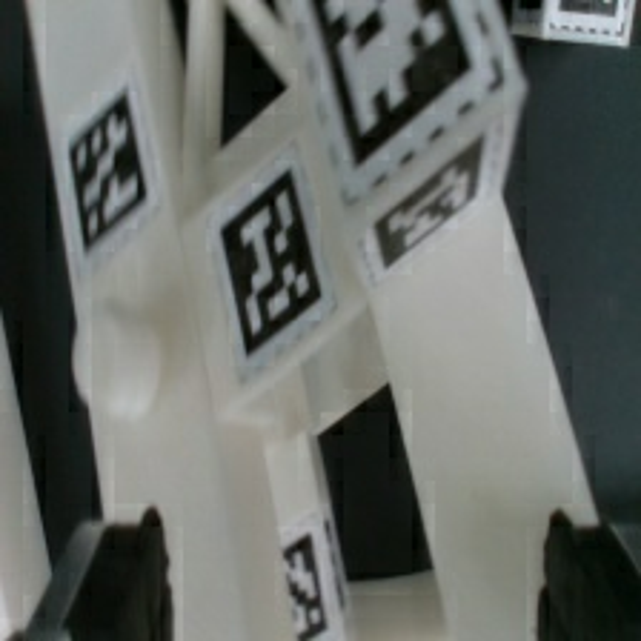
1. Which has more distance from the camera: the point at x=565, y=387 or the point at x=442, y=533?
point at x=565, y=387
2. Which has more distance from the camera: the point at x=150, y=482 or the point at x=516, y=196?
point at x=516, y=196
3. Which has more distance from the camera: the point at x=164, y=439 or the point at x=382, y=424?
point at x=382, y=424
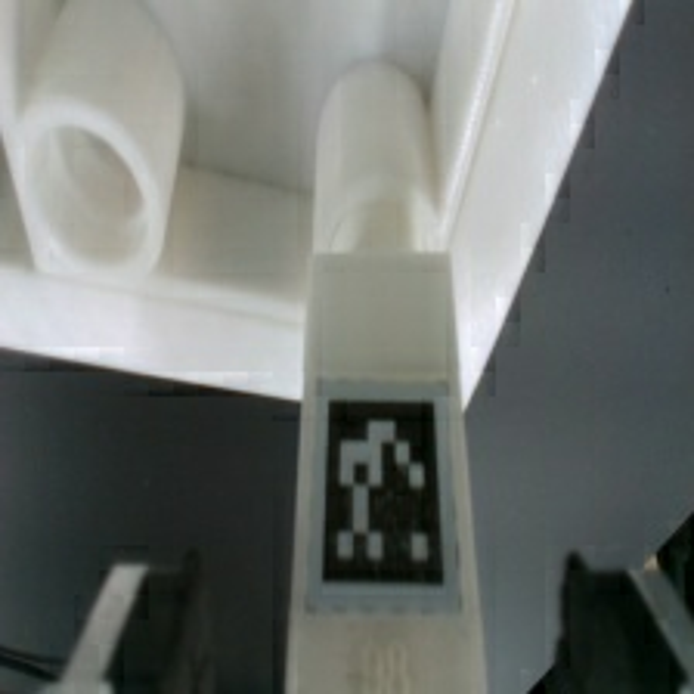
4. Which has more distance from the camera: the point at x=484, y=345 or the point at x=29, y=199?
point at x=484, y=345
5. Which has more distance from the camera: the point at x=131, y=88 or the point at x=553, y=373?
point at x=553, y=373
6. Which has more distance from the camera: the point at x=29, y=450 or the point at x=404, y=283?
point at x=29, y=450
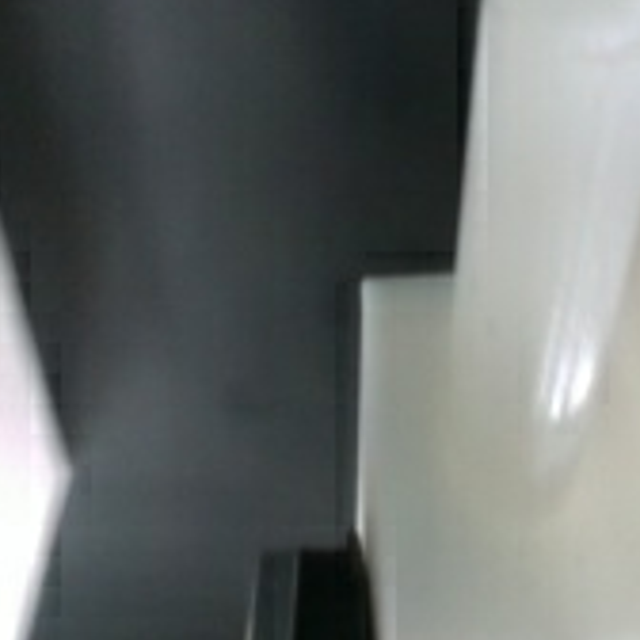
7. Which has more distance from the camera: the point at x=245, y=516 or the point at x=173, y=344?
point at x=245, y=516
